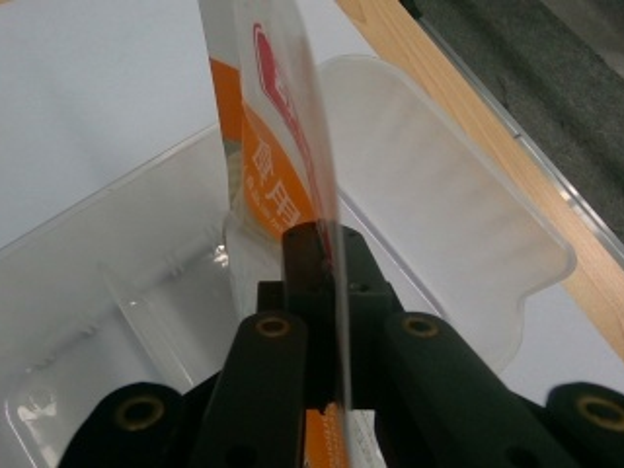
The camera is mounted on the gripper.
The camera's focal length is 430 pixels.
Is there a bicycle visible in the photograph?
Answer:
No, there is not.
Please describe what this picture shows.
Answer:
A black gripper holds an orange and white plastic packet upright above translucent plastic containers on a white surface with a wood-coloured edge.
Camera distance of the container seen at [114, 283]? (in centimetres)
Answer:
Around 19.7 cm.
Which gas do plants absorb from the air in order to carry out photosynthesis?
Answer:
Plants absorb carbon dioxide for photosynthesis.
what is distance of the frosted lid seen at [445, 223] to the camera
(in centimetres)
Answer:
It's roughly 21.2 cm from the lens.
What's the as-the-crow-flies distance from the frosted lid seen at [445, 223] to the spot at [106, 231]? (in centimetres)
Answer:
Looks like 15.4 cm.
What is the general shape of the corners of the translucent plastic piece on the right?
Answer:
They are rounded.
